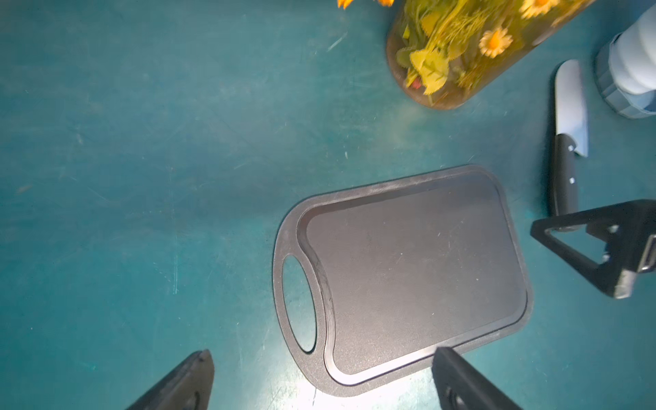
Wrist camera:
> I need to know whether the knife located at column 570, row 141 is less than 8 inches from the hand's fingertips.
no
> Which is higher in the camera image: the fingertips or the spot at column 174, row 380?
the fingertips
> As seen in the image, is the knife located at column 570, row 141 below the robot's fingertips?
no
